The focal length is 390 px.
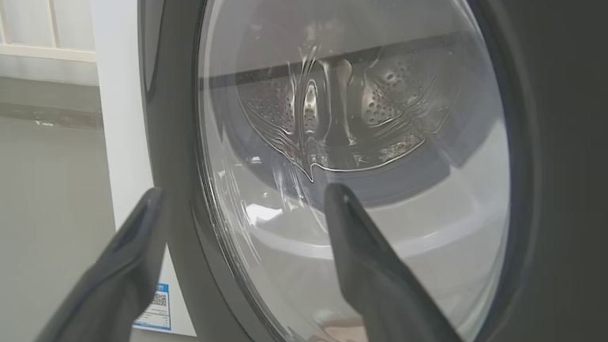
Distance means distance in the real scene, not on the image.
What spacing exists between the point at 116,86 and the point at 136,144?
6.9cm

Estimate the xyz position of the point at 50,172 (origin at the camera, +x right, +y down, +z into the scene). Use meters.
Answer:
(-0.645, 0.006, 0.898)

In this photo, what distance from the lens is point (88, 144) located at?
3.446 feet

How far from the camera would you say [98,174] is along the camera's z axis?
0.926 metres

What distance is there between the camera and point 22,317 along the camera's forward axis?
22.44 inches

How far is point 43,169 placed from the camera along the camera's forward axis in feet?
2.962

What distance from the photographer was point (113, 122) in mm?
406

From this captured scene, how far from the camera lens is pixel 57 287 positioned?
0.634 metres

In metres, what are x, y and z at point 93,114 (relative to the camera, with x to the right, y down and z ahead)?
(-0.602, -0.163, 1.029)

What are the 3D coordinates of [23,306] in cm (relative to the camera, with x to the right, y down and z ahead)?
(-47.1, 23.1, 58.6)

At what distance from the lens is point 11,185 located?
0.822 metres

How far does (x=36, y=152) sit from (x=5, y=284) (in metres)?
0.474

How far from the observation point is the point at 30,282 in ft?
2.059

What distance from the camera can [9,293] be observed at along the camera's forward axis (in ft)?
1.961
